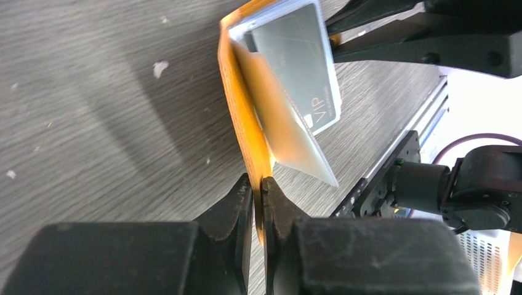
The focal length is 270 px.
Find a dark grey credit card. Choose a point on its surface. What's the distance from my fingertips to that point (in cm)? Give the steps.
Where the fingertips would meet: pixel (256, 181), depth ≈ 14.9 cm
Dark grey credit card: pixel (285, 39), depth ≈ 16.6 cm
Forward = object depth − fingertip depth = 16.6 − 14.9 = 1.7 cm
Right of the fingertips ≈ 1.8 cm
Down from the fingertips ≈ -8.7 cm
Total distance = √(forward² + right² + down²) = √(1.7² + 1.8² + (-8.7)²) = 9.0 cm
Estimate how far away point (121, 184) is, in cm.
13.9
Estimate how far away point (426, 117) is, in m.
0.47
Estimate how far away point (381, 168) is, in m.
0.35
